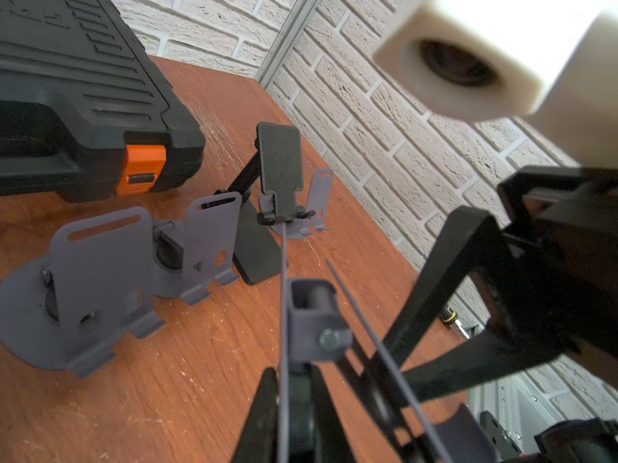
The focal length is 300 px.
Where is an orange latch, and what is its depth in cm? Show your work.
Location: (146, 156)
Edge pixels: (124, 166), (159, 174)
Apparent span = √((159 - 124)² + (174 - 166)²) = 36 px
Real span ≈ 3.1 cm
Distance from the camera = focal length · real span / apparent span = 300 · 3.1 / 36 = 25.8 cm
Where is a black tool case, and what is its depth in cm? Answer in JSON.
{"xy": [23, 88], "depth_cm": 21.0}
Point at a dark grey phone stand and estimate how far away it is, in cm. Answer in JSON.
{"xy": [104, 302], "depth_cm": 18.2}
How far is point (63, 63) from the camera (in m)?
0.247
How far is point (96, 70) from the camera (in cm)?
26.6
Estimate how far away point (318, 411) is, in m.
0.070
